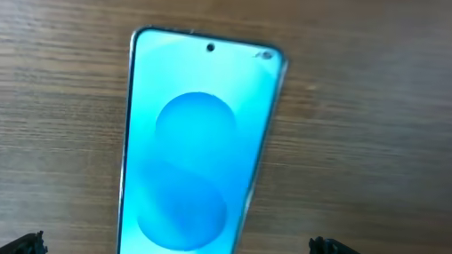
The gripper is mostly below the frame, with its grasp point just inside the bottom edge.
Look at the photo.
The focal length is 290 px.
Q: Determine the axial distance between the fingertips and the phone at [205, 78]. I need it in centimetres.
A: 6.4
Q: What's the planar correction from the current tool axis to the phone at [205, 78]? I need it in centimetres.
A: 1.0 right; 4.3 up
